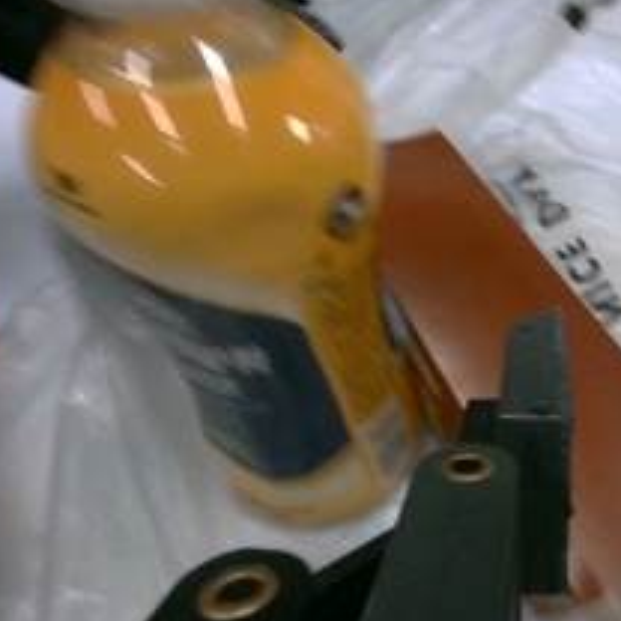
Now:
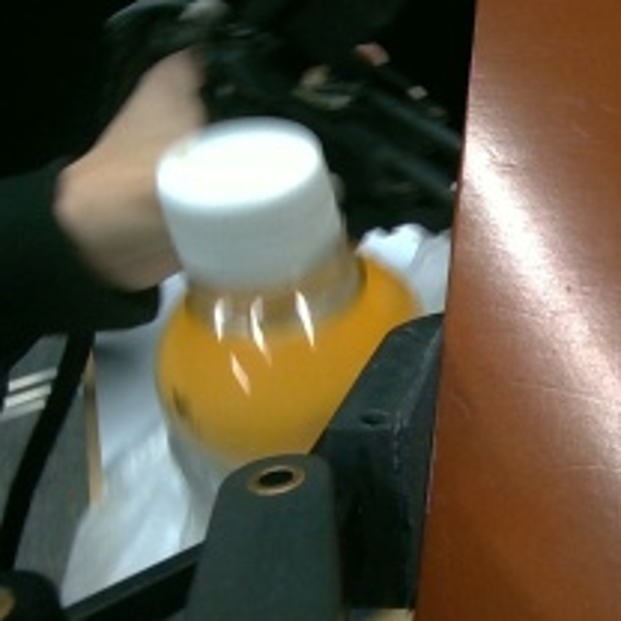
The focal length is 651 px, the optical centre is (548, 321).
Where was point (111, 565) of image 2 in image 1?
[15, 429]
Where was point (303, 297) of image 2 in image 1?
[215, 42]
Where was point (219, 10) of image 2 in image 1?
out of view
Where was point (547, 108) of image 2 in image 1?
out of view
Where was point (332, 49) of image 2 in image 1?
out of view
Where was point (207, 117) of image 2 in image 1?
out of view
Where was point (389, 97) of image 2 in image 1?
out of view
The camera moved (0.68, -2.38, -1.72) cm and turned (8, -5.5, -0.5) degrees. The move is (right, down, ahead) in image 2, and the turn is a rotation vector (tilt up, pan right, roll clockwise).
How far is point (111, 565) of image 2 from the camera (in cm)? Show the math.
In image 1: (15, 429)
Lens distortion: too large to triangulate
Depth ≈ 21.6 cm
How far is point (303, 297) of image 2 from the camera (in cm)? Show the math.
In image 1: (215, 42)
Lens distortion: small
Without the rotation = (215, 42) rotated by (-8, 5.5, 0.5) degrees = (305, 151)
Shift in y = 151 − 297 = -146 px
Pixels from centre = 151 − 321 = -170 px
Depth = (focal length × move down − pixels from centre × move ahead) / shift = (651 × (-2.38) − (-170) × (-1.72)) / (-146) = (-1549.38 − 292.4) / (-146) = -1841.78 / (-146) = 12.6 cm
